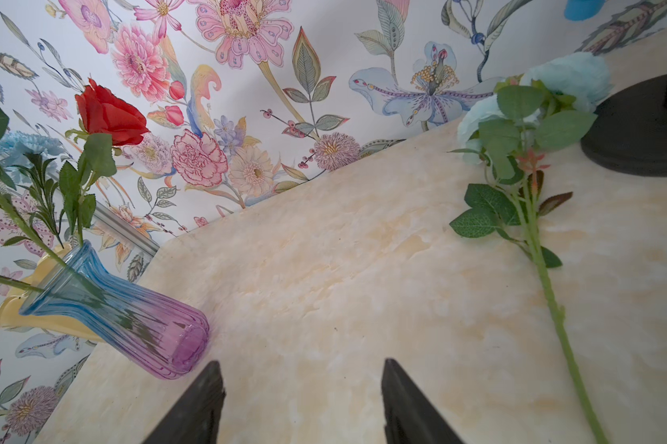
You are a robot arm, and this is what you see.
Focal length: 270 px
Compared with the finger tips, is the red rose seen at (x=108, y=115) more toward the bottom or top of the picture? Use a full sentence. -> The red rose seen at (x=108, y=115) is closer to the top edge than the finger tips.
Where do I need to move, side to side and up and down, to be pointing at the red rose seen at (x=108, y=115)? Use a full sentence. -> 202 mm to the left and 60 mm up should do it.
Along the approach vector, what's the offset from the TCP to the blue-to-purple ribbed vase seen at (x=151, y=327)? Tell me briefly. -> Approx. 220 mm.
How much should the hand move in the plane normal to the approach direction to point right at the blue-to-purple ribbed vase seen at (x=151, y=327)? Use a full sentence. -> Move the gripper 217 mm to the left and 205 mm down.
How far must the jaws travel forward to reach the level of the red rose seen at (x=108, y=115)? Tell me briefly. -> 232 mm in the pointing direction.
